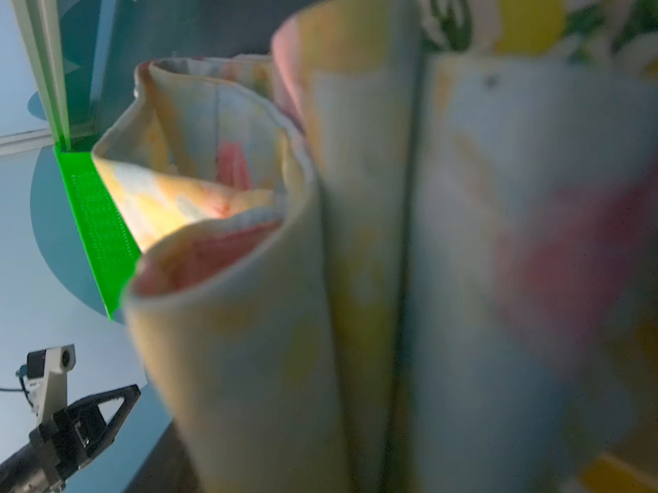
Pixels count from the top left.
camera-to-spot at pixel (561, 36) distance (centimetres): 7.1
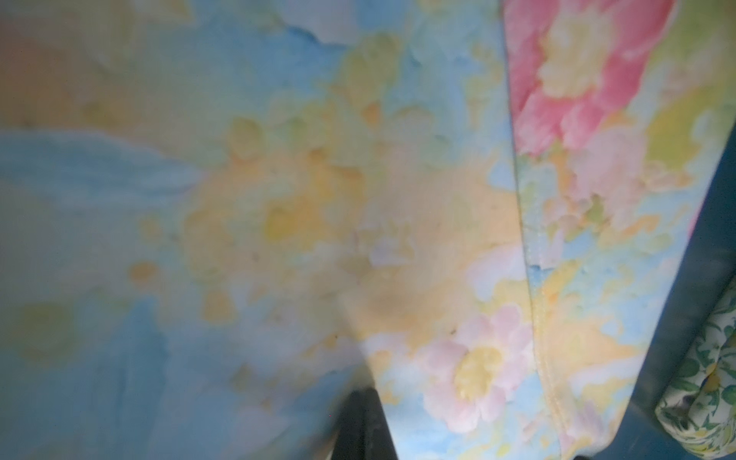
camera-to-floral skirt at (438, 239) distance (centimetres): 8.3
